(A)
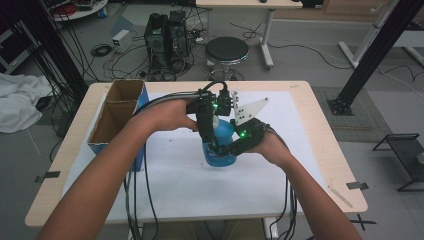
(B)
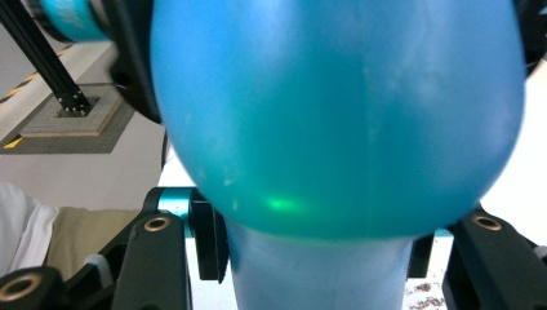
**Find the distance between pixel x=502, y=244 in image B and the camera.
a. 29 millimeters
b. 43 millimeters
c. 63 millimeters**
c.

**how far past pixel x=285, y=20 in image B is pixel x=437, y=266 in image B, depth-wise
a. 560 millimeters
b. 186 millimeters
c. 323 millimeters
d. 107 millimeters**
b.

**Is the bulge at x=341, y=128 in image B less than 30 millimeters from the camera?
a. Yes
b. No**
b.

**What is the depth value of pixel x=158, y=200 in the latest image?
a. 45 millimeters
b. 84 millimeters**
b.

